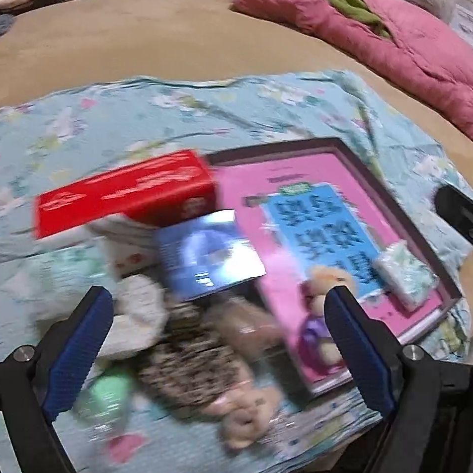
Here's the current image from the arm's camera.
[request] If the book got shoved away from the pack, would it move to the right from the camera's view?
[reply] No.
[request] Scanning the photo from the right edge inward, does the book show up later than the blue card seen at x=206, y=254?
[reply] No.
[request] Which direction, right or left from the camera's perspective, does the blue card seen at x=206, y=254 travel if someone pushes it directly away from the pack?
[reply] Left.
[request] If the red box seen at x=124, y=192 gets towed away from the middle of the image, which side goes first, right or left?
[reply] Left.
